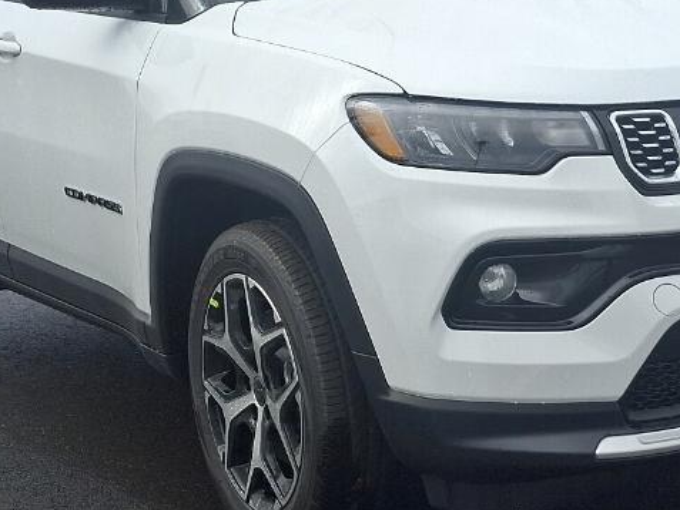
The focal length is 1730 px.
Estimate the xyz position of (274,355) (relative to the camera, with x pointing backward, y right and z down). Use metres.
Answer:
(-4.17, -0.16, 0.24)

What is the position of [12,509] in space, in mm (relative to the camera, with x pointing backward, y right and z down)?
(-4850, -894, 694)

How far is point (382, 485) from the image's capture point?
4.02 metres

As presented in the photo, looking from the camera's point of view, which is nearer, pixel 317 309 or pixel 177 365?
pixel 317 309

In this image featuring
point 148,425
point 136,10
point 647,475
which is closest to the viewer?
point 647,475

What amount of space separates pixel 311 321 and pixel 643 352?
0.79m

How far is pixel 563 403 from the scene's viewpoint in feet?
11.7

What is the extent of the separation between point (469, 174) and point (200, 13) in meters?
1.19

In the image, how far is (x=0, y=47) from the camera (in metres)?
5.39

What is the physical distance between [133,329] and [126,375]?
1.48 meters

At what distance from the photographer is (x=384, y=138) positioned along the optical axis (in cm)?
366

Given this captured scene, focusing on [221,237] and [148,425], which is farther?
[148,425]

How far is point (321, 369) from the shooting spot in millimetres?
3891

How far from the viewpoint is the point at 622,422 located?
141 inches

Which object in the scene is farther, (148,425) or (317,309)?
(148,425)

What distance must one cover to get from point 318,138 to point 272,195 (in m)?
0.23

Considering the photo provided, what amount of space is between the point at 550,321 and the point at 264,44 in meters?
1.06

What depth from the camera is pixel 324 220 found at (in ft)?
12.5

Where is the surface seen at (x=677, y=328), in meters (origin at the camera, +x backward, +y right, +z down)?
(-3.51, 0.69, 0.15)

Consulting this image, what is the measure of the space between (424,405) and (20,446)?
2.15m

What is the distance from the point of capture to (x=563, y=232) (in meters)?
3.48

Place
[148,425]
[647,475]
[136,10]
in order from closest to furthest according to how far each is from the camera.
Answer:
1. [647,475]
2. [136,10]
3. [148,425]

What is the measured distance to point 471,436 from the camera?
364 centimetres
